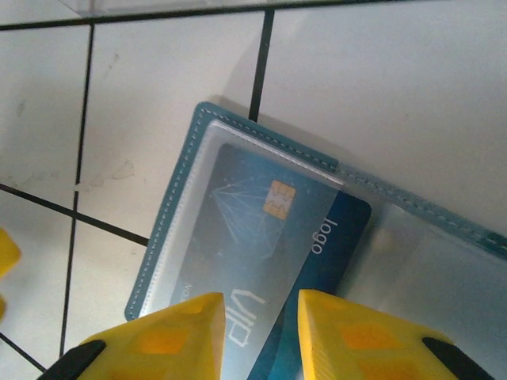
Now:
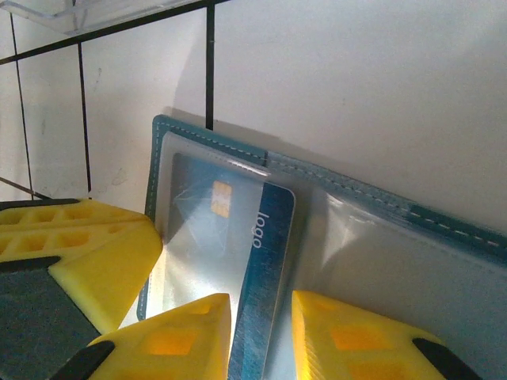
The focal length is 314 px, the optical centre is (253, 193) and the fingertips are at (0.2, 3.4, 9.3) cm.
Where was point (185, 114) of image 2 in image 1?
[236, 106]
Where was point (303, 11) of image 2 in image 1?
[370, 30]
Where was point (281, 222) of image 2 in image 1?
[351, 231]
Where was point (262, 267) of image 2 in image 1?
[318, 273]
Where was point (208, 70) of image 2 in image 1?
[258, 72]
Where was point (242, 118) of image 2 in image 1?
[295, 119]
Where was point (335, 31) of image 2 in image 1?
[404, 51]
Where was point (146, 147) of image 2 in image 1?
[168, 141]
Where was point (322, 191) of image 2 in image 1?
[391, 207]
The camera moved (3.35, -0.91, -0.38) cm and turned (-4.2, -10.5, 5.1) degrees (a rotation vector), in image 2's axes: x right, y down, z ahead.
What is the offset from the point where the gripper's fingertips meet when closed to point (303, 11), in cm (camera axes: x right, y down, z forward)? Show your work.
Match in image 1: (370, 30)
Lens distortion: small
With the camera's turn undone = (370, 30) rotated by (4.2, 10.5, -5.1) degrees = (430, -31)
Parallax in x = 430 - 303 = 127 px
Pixels from centre = 430 - 253 = 177 px
Depth = (focal length * move right - pixels from centre * move ahead) / parallax = (314 * 3.35 - 177 * (-0.38)) / 127 = (1051.9 - (-67.26)) / 127 = 1119.16 / 127 = 8.8 cm
Right of the camera = (x - centre x) * depth / focal length = (303 - 253) * 8.8 / 314 = 1.4 cm
Down from the camera = (y - centre y) * depth / focal length = (11 - 193) * 8.8 / 314 = -5.1 cm
Offset = (right, down, depth) - fingertips = (1.4, -5.1, 8.8) - (0.2, 3.4, 9.3) = (1.2, -8.5, -0.5) cm
Is that point where the fingertips would close? no
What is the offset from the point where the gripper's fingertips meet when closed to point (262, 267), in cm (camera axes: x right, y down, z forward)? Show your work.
Match in image 1: (318, 273)
Lens distortion: small
With the camera's turn undone = (318, 273) rotated by (4.2, 10.5, -5.1) degrees = (386, 244)
Parallax in x = 386 - 262 = 124 px
Pixels from centre = 386 - 253 = 133 px
Depth = (focal length * move right - pixels from centre * move ahead) / parallax = (314 * 3.35 - 133 * (-0.38)) / 124 = (1051.9 - (-50.54)) / 124 = 1102.44 / 124 = 8.9 cm
Right of the camera = (x - centre x) * depth / focal length = (262 - 253) * 8.9 / 314 = 0.3 cm
Down from the camera = (y - centre y) * depth / focal length = (267 - 193) * 8.9 / 314 = 2.1 cm
Offset = (right, down, depth) - fingertips = (0.3, 2.1, 8.9) - (0.2, 3.4, 9.3) = (0.1, -1.3, -0.4) cm
Is that point where the fingertips would close? maybe
